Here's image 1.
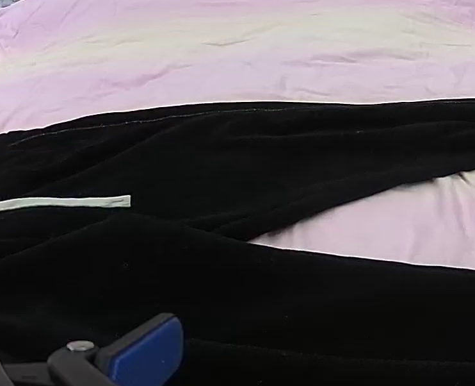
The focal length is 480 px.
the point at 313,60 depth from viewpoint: 0.80 metres.
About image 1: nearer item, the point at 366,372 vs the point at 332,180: The point at 366,372.
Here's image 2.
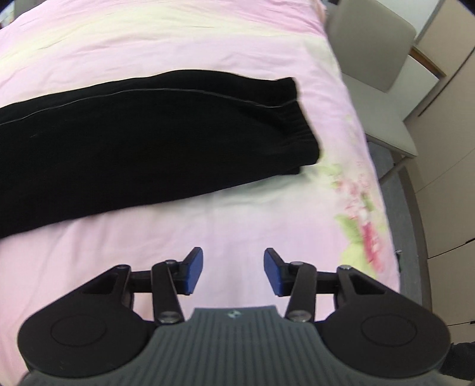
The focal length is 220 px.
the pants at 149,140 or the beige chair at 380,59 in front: The pants.
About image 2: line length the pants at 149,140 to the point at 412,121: 1.56 metres.
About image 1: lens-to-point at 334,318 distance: 0.39 metres.
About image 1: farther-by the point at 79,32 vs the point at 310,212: 0.58 metres.
